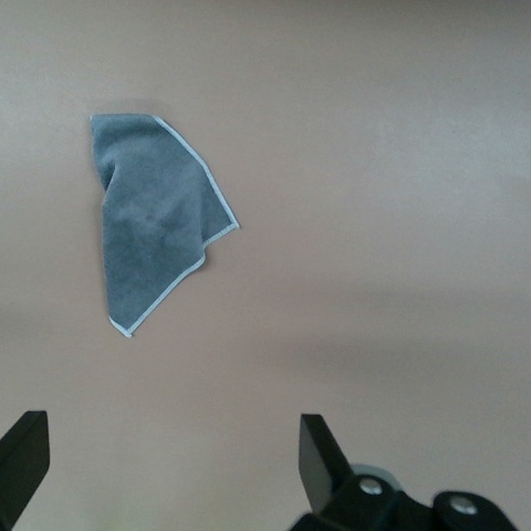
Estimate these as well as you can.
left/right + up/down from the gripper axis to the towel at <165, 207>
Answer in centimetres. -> Move the gripper 3.8 centimetres to the left and 9.1 centimetres up.
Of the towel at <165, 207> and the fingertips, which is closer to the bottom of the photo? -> The fingertips are nearer the bottom of the photo than the towel at <165, 207>.
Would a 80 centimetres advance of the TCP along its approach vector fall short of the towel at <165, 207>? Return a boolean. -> False
